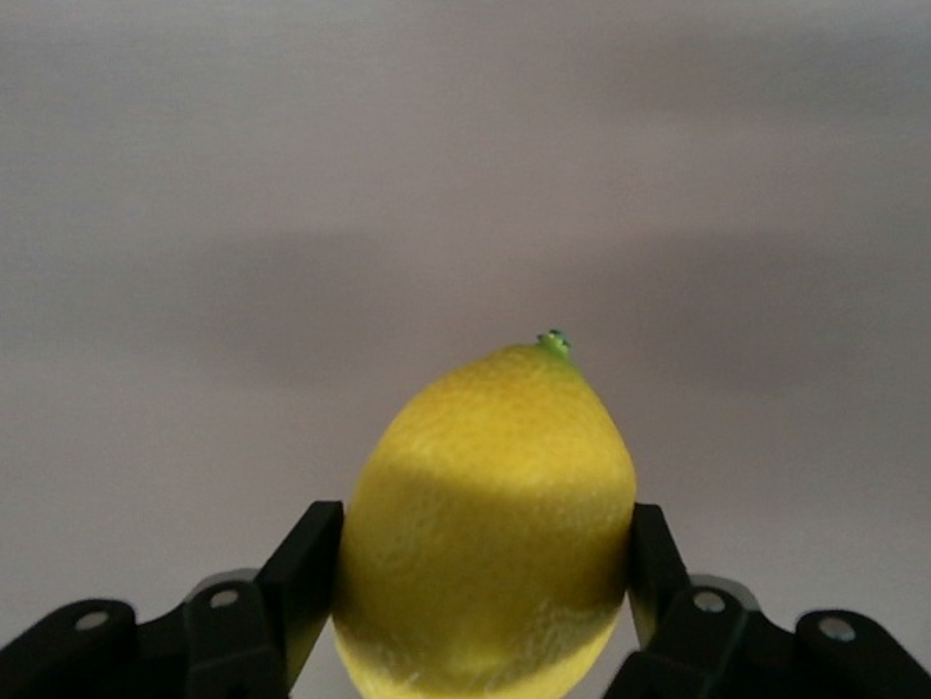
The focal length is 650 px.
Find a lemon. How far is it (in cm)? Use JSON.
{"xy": [481, 582], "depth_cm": 12.1}
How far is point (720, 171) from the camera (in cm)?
28.9
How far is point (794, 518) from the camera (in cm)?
36.6
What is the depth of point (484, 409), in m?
0.138
